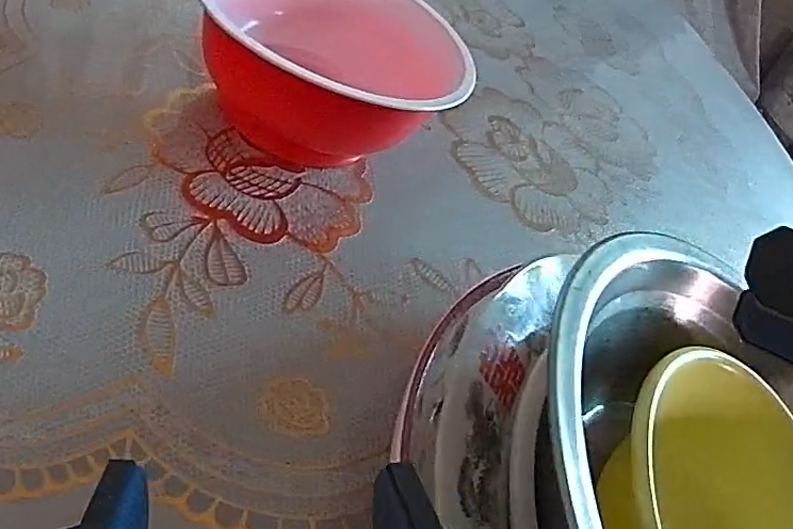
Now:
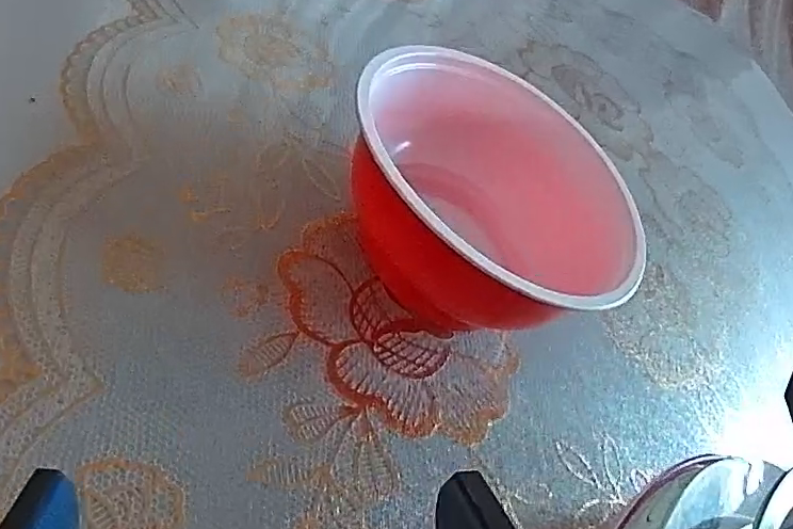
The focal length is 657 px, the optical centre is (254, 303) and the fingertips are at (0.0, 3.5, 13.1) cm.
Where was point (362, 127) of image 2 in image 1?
out of view
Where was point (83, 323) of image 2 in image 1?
out of view
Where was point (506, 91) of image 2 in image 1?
out of view
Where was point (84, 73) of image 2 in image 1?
out of view
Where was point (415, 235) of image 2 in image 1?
[253, 70]
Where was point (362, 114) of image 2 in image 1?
out of view
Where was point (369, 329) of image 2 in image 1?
[222, 163]
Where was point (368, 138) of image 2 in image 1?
[209, 7]
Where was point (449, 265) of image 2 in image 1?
[286, 89]
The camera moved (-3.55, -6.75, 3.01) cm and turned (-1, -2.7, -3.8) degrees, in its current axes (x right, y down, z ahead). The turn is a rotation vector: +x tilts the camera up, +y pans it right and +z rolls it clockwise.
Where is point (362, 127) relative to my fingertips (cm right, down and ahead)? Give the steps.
Match in image 1: out of view, so can't triangulate
Estimated depth ≈ 19.6 cm
Right of the camera ≈ 3.4 cm
Down from the camera ≈ -5.4 cm
From the fingertips = (right, down, depth) - fingertips = (3.4, -5.4, 19.6) - (0.0, 3.5, 13.1) = (3.4, -8.9, 6.5) cm
Is that point where the fingertips would close? no
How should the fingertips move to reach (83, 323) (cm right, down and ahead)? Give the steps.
Match in image 1: out of view, so can't triangulate
Estimated depth ≈ 19.1 cm
Right of the camera = (x - centre x) × depth / focal length = (83 - 254) × 19.1 / 657 = -5.0 cm
Down from the camera = (y - centre y) × depth / focal length = (323 - 303) × 19.1 / 657 = 0.6 cm
From the fingertips = (right, down, depth) - fingertips = (-5.0, 0.6, 19.1) - (0.0, 3.5, 13.1) = (-5.0, -2.9, 6.0) cm
Is that point where the fingertips would close? no
